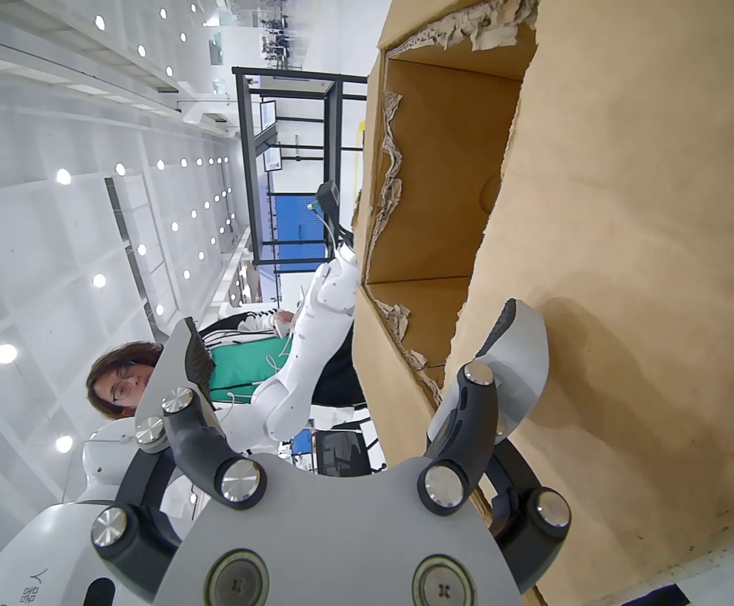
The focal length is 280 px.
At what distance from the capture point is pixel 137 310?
3.98 meters

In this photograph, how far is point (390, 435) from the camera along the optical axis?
256 millimetres

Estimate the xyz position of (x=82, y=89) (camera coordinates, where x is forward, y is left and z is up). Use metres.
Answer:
(2.880, 3.095, 2.373)

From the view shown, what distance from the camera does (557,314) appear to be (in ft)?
0.31

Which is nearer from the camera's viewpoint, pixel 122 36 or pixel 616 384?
pixel 616 384

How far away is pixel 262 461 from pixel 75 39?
4953 mm

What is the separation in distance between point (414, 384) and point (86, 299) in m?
4.43

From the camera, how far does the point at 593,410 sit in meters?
0.08

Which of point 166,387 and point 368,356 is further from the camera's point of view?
point 368,356

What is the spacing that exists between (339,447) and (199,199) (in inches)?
207.92

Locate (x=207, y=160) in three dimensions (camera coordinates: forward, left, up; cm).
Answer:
(538.8, 288.1, 266.5)

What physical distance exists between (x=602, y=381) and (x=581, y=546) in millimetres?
62

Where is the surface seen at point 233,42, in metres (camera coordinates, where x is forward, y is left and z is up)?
(3.925, 1.794, 3.807)

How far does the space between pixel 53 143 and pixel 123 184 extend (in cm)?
94.9

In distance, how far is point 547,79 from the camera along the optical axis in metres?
0.09

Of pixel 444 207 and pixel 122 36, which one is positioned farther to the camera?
pixel 122 36

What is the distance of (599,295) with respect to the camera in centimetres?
7.9

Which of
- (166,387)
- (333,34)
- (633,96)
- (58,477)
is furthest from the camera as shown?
(333,34)

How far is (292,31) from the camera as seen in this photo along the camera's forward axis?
370.4 cm

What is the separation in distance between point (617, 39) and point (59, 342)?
171.03 inches

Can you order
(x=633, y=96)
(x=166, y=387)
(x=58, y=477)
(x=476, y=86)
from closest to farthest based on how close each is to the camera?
1. (x=633, y=96)
2. (x=166, y=387)
3. (x=476, y=86)
4. (x=58, y=477)

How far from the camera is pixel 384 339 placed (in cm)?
26.1

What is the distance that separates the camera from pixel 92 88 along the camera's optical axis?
2.89m
